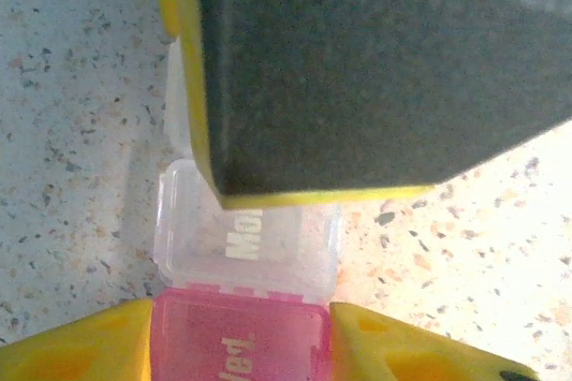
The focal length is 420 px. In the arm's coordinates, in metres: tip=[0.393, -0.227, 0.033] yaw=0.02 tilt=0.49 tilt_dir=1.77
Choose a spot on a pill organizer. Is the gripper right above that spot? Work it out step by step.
Pill organizer: pixel (240, 323)
Where the gripper would land: (240, 326)
Gap right in the image ~ 0.001 m
Gap up in the image ~ 0.002 m
Image right, in the arm's axes = (cos(yaw), sin(yaw)) = (cos(0.02), sin(0.02)) = (1.000, 0.020)
Image up, in the arm's axes = (-sin(yaw), cos(yaw)) = (-0.020, 1.000)
Move = gap right * image right + gap up * image up = 0.001 * (1.000, 0.020) + 0.002 * (-0.020, 1.000) = (0.001, 0.002) m
Goal = tip + move = (0.393, -0.227) + (0.001, 0.002) = (0.394, -0.225) m
Distance to move = sqrt(0.001**2 + 0.002**2) = 0.002 m
Lined up (within 0.02 m)? 0.002 < 0.02, so yes
